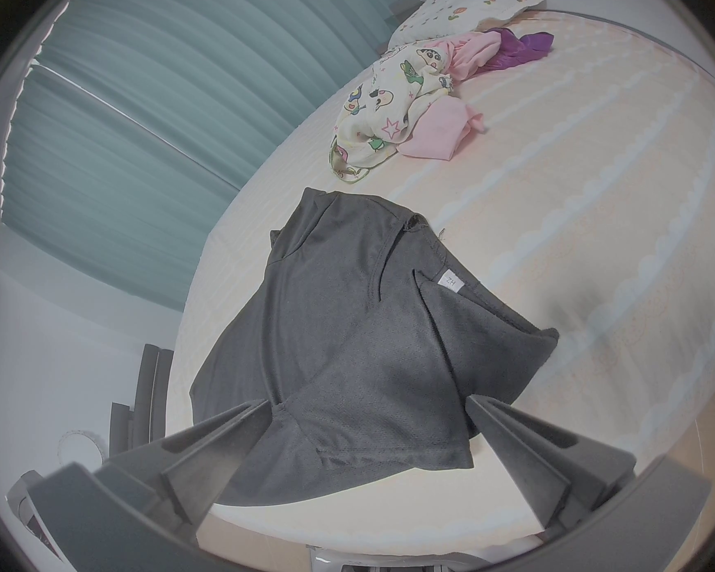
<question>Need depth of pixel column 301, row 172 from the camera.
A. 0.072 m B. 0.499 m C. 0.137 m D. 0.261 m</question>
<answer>B</answer>
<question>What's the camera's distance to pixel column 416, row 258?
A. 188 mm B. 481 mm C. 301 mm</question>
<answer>A</answer>
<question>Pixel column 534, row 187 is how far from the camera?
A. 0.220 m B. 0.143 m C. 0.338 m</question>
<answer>B</answer>
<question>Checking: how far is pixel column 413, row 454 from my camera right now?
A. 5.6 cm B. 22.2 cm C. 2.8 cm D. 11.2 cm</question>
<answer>D</answer>
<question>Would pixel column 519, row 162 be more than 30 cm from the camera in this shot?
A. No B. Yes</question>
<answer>A</answer>
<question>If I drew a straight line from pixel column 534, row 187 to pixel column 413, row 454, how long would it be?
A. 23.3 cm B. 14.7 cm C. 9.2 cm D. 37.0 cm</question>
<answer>A</answer>
